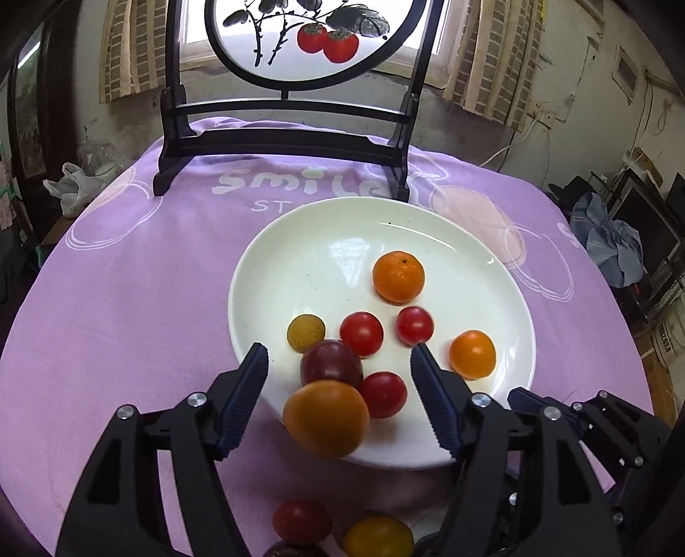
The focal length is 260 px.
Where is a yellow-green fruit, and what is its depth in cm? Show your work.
Pixel: (305, 329)
Edges: (288, 343), (321, 320)
Size in the image = √((321 - 288)² + (343 - 320)²) = 40 px
Physical size ≈ 2.7 cm
Distance from the camera = focal length × physical size / size in the image = 260 × 2.7 / 40 = 17.6 cm
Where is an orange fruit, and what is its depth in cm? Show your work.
Pixel: (398, 271)
Edges: (373, 269), (423, 285)
Size in the image = √((423 - 373)² + (285 - 269)²) = 52 px
Physical size ≈ 4.4 cm
Distance from the camera = focal length × physical size / size in the image = 260 × 4.4 / 52 = 22.0 cm
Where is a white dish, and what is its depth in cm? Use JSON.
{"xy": [312, 260], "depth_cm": 23.9}
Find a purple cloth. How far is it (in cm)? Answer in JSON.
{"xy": [122, 318], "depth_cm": 16.9}
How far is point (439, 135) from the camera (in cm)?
87.7
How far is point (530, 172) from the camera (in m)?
0.915
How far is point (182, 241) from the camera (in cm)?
23.3
